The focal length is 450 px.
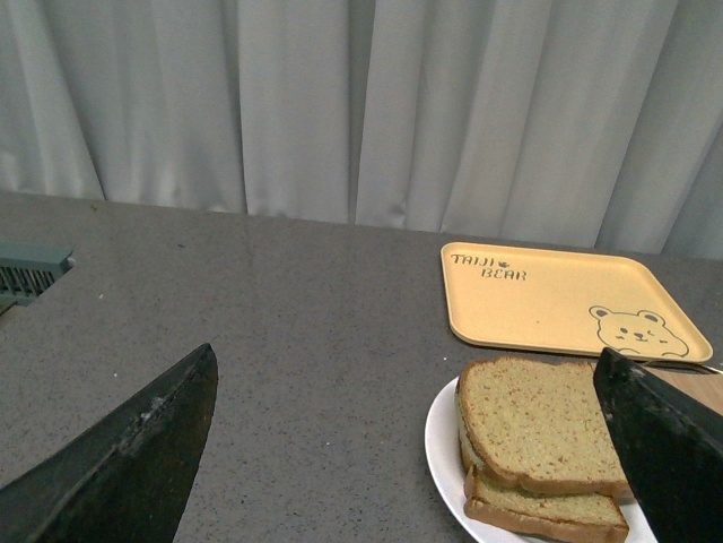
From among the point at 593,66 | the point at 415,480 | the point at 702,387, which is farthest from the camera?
the point at 593,66

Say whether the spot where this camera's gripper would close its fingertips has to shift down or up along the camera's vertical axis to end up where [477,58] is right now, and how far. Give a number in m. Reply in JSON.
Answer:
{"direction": "up", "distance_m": 0.313}

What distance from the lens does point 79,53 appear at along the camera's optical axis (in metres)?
0.658

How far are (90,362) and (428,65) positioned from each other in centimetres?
55.2

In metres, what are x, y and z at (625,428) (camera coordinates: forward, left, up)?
(0.088, -0.052, -0.030)

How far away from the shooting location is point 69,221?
73.3 centimetres

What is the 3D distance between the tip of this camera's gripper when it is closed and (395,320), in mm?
453

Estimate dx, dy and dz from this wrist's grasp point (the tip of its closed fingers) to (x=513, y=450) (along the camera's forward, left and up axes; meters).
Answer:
(0.222, -0.100, -0.106)

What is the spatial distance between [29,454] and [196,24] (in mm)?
544

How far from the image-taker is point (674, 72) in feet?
1.972

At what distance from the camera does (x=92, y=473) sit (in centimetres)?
6.2

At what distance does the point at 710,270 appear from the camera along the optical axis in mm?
707

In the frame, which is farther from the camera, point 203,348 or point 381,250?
point 381,250

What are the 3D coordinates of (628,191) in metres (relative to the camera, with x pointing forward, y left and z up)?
(0.698, -0.418, 0.135)

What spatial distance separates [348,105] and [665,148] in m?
0.465

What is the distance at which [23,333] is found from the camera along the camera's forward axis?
499 mm

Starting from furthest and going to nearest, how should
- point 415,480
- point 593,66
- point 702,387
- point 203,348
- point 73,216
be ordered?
point 73,216 → point 593,66 → point 702,387 → point 415,480 → point 203,348

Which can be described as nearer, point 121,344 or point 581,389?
point 581,389

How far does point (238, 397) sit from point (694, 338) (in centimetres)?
54.3

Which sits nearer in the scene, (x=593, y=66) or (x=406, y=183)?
(x=593, y=66)

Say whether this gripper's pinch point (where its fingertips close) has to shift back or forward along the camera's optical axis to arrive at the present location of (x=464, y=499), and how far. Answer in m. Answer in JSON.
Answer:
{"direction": "forward", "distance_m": 0.235}

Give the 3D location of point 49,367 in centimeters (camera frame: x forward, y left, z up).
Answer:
(45.8, 32.0, -9.1)

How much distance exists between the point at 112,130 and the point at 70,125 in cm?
6.0

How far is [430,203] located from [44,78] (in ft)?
2.011

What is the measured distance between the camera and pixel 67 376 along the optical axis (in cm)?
44.9

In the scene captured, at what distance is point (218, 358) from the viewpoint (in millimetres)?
480

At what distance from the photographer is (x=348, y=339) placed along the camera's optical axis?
1.695ft
